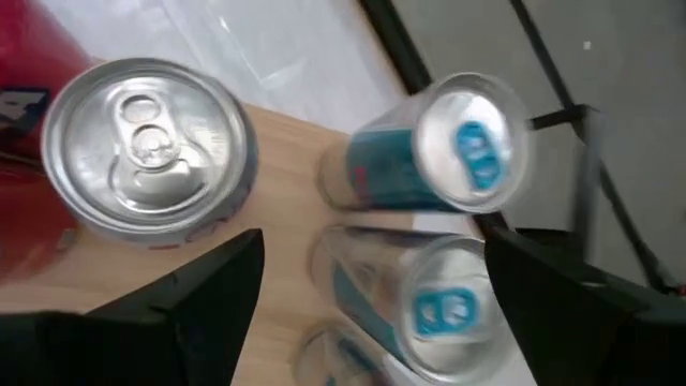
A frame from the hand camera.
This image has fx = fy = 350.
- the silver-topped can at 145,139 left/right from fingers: left 71 mm
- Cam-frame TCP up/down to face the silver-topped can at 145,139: up
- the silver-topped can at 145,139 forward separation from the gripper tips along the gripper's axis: 9 mm
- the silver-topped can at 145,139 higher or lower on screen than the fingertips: higher
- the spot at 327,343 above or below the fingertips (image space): below
